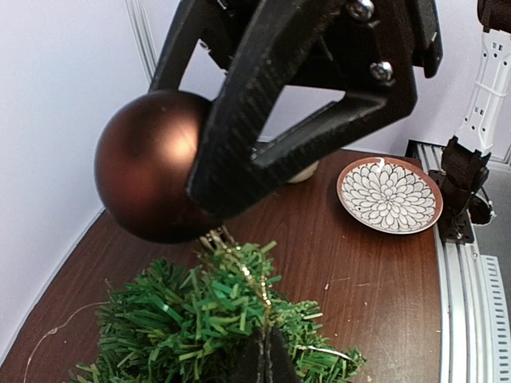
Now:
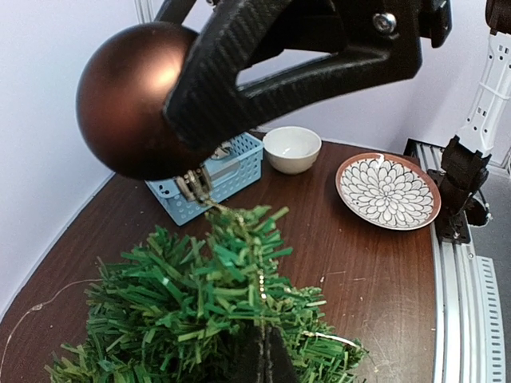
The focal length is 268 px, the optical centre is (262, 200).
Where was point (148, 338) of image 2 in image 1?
[153, 357]
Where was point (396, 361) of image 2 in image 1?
[402, 365]
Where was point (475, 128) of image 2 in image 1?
[473, 127]
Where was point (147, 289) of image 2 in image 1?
[150, 312]
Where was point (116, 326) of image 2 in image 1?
[125, 345]
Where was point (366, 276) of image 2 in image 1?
[370, 281]
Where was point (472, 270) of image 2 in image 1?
[476, 269]
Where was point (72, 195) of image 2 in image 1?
[79, 212]
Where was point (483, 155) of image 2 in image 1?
[482, 154]
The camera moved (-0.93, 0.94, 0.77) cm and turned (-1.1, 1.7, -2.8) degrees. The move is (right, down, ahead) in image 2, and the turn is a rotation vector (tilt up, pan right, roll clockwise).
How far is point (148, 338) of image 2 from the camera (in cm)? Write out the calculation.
Same point in image 1: (153, 357)
Lens distortion: too large to triangulate
Depth by eye ≈ 8.5 cm
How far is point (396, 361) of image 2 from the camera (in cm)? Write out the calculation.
Same point in image 1: (402, 365)
Lens distortion: too large to triangulate
Depth by eye ≈ 27.4 cm
